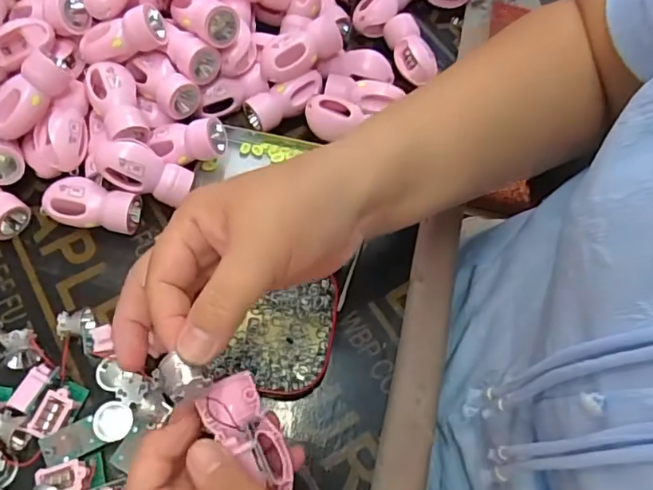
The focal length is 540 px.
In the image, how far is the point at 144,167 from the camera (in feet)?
1.24

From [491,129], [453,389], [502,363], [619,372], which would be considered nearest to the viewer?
[619,372]

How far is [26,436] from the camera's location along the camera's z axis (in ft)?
1.06

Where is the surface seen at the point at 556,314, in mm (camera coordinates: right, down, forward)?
(105, 32, 254)

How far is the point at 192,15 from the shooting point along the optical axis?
1.323 feet

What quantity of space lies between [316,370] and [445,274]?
0.12 metres

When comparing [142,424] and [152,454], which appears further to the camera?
[142,424]

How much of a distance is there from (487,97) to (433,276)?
13.4 cm

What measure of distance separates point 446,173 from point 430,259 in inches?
4.46

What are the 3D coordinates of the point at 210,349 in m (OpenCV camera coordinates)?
(-0.052, 0.047, 0.244)

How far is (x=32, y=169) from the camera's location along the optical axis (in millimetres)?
396

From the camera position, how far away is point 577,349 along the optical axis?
232 millimetres

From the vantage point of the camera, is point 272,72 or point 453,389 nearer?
point 453,389

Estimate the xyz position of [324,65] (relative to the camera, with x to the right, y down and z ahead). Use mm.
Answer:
(-2, -147, 447)

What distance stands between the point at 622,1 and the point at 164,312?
0.30 m

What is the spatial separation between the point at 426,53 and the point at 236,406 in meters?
0.34

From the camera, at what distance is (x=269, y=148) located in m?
0.43

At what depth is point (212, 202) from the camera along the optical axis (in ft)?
0.85

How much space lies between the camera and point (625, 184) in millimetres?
230

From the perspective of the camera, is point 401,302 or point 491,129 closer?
point 491,129

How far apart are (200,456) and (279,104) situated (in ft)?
0.91

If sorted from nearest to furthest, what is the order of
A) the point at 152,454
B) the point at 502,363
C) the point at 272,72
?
the point at 152,454, the point at 502,363, the point at 272,72

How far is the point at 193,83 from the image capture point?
40.3 centimetres
